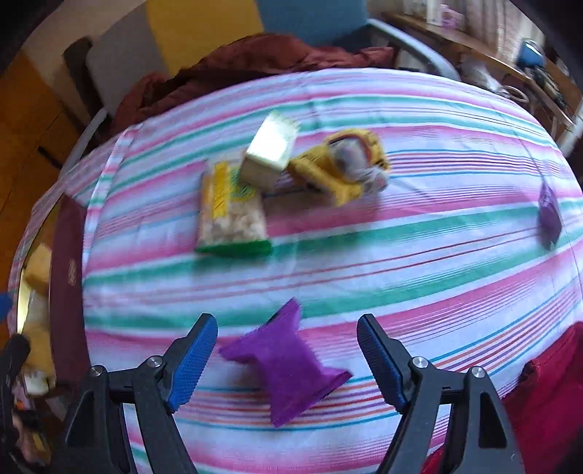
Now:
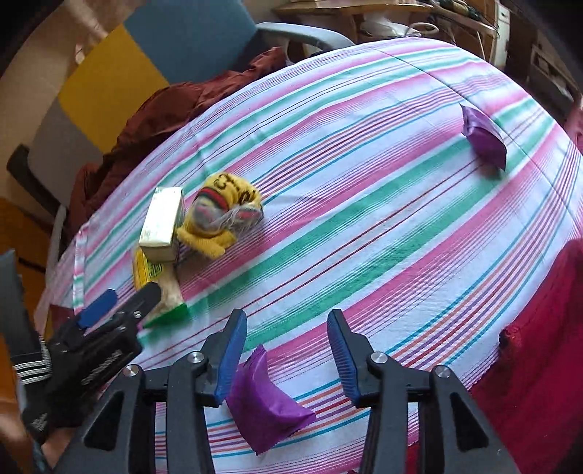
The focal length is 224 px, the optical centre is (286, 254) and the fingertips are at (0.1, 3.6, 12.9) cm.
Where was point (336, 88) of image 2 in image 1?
[450, 113]
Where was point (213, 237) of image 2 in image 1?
[345, 185]
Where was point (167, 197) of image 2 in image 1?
[283, 124]
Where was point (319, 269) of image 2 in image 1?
[423, 258]
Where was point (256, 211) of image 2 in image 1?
[386, 182]
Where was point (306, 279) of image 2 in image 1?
[411, 263]
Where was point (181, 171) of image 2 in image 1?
[283, 112]
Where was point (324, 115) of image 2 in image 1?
[440, 131]
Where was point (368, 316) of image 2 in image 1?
[451, 314]
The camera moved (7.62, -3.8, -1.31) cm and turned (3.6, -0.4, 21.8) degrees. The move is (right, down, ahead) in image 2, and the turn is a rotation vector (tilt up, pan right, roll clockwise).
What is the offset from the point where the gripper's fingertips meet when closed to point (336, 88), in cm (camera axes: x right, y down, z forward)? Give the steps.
Match in image 1: (450, 113)
Lens distortion: too large to triangulate
Depth by eye ≈ 21.9 cm
Right of the camera ≈ 6.3 cm
Down from the camera ≈ -20.9 cm
Offset = (right, down, depth) − fingertips = (6.3, -20.9, 21.9) − (0.1, 3.6, 12.9) = (6.2, -24.5, 9.0) cm
Between the fingers? no
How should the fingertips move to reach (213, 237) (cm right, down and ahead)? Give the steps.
Match in image 1: (345, 185)
Lens distortion: small
Without the rotation = (345, 185) rotated by (-3.6, 0.4, -21.8) degrees = (319, 183)
Shift in x = 319 − 213 = 106 px
Pixels from centre = 319 − 286 = 33 px
Depth = (focal length × move right − pixels from centre × move ahead) ÷ shift = (224 × 7.62 − 33 × (-1.31)) ÷ 106 = (1706.88 − (-43.23)) ÷ 106 = 1750.11 ÷ 106 = 16.5 cm
Right of the camera = (x − centre x) × depth ÷ focal length = (213 − 286) × 16.5 ÷ 224 = -5.4 cm
Down from the camera = (y − centre y) × depth ÷ focal length = (237 − 254) × 16.5 ÷ 224 = -1.3 cm
Offset = (right, down, depth) − fingertips = (-5.4, -1.3, 16.5) − (0.1, 3.6, 12.9) = (-5.5, -4.9, 3.6) cm
Between the fingers? no
